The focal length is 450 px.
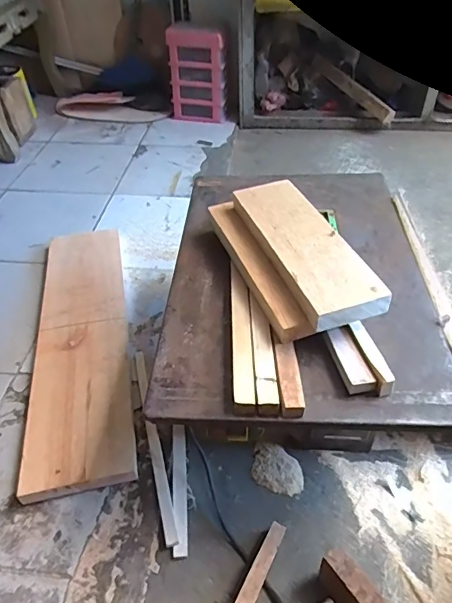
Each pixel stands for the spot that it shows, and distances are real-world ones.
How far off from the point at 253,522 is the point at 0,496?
0.356 metres

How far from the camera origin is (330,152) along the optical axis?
1.393 metres

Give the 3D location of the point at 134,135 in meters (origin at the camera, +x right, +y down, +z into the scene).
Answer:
(-0.295, -0.537, 1.462)

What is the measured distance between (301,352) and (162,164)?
971 mm

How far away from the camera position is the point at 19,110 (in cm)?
140.8

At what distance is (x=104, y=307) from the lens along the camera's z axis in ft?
2.861

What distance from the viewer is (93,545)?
0.597 meters

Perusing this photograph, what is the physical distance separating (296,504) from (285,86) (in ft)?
4.110

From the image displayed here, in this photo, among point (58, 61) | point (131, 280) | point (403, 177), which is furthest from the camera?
point (58, 61)

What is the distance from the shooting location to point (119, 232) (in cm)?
107.3

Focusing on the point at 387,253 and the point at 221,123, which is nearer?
the point at 387,253

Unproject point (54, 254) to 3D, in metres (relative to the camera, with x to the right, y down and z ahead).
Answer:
(-0.376, -0.103, 0.995)

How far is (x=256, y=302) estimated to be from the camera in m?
0.544

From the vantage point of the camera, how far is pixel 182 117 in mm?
1562

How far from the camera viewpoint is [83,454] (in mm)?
646

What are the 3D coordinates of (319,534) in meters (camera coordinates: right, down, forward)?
(0.124, 0.308, 0.599)

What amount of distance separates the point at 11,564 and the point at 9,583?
2.2 centimetres

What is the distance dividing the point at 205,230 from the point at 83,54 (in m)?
1.249

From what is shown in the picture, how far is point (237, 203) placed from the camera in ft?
2.079

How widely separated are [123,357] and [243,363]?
0.357 m

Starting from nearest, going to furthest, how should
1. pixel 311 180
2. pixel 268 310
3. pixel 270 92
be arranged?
pixel 268 310
pixel 311 180
pixel 270 92

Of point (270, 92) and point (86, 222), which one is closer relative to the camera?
point (86, 222)

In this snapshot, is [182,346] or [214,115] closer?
[182,346]
